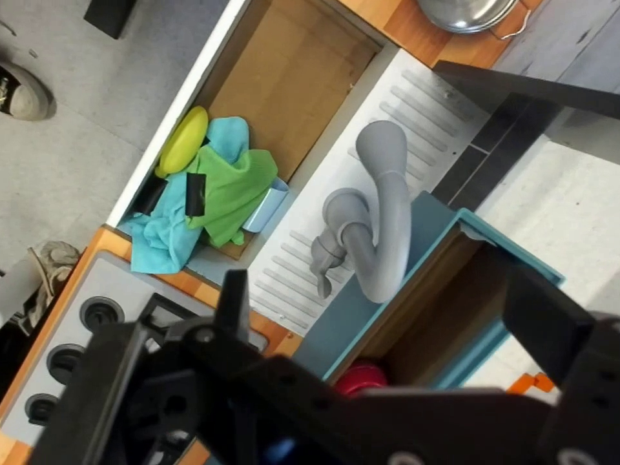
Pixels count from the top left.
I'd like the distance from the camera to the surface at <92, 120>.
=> 1.054 meters
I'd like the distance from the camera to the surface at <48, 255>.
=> 1.130 meters
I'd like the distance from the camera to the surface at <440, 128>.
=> 0.491 meters
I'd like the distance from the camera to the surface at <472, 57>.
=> 0.459 meters
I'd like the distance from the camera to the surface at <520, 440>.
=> 0.084 meters
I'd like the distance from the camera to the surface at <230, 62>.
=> 0.545 meters
